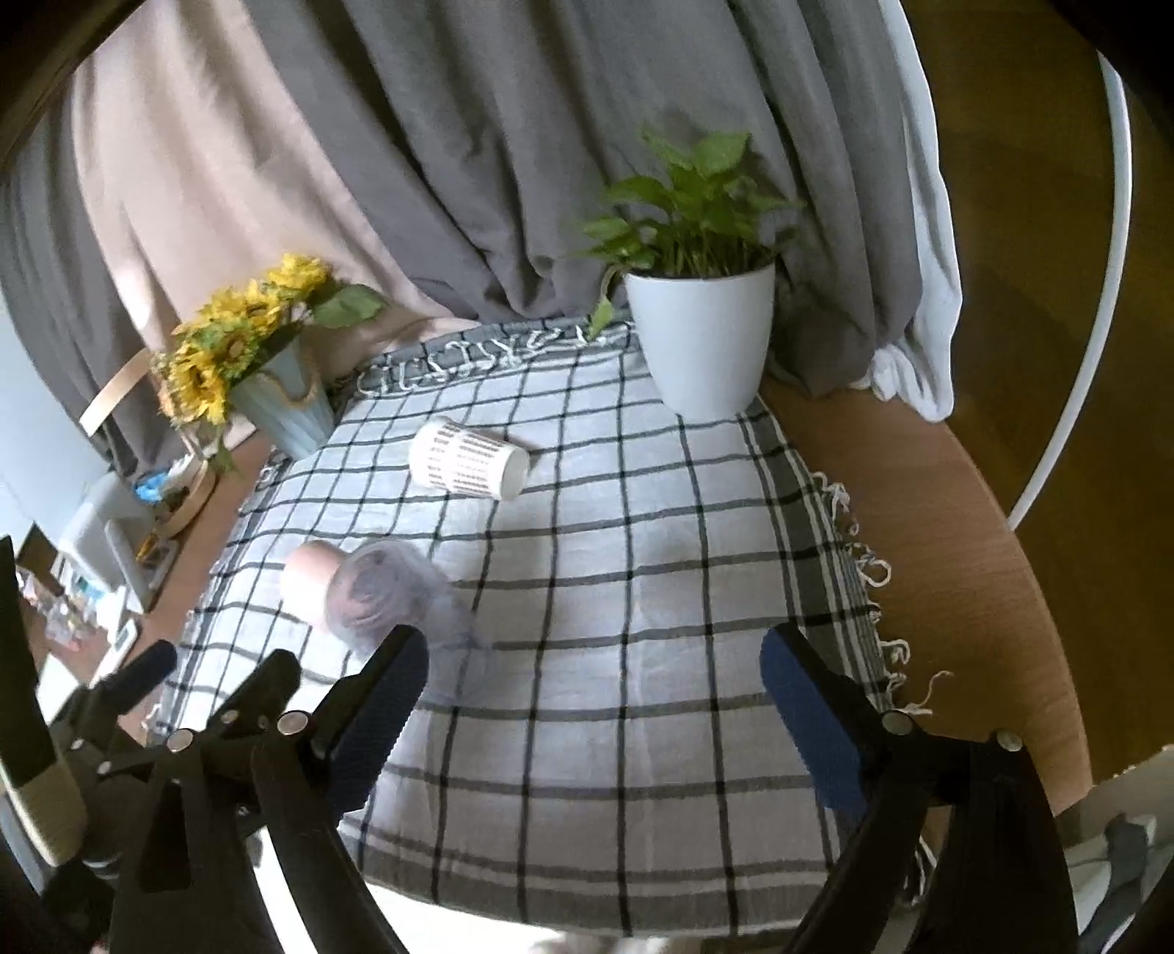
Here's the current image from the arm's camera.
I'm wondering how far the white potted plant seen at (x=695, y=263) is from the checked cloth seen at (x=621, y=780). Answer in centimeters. 40.0 centimeters
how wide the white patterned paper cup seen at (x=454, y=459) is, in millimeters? 58 millimeters
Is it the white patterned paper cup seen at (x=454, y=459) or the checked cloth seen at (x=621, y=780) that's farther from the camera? the white patterned paper cup
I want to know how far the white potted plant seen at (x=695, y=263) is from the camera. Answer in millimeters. 350 millimeters
